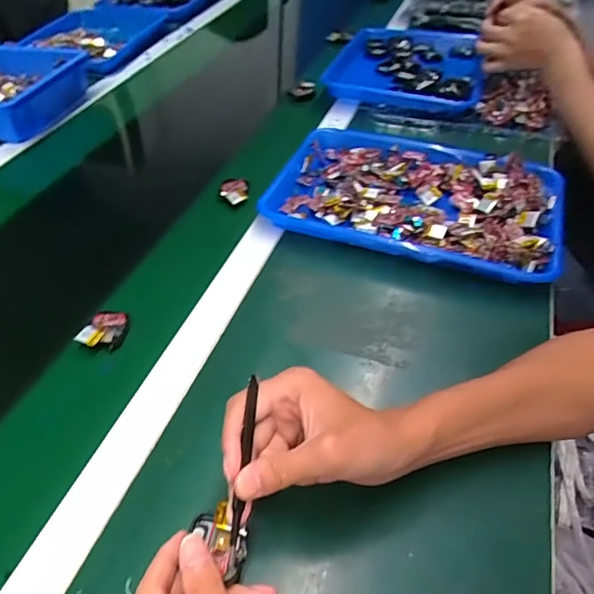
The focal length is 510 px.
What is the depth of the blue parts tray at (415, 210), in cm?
63.9
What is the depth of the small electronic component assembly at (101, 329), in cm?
49.7
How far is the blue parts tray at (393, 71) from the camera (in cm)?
93.8
